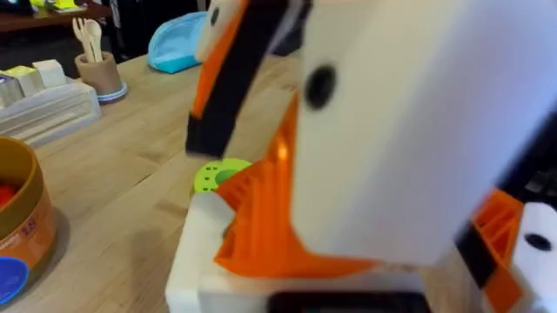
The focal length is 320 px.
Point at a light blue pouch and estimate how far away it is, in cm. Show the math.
Position in the image: (172, 43)
Edges: (171, 72), (179, 17)
Span in the image = sqrt((179 - 171)^2 + (72 - 17)^2) = 56 px
Actual span ≈ 11.4 cm
Depth = focal length * actual span / span in the image = 320 * 11.4 / 56 = 65.1 cm
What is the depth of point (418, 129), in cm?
6.8
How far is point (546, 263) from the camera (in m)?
0.086
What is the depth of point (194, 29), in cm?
69.5
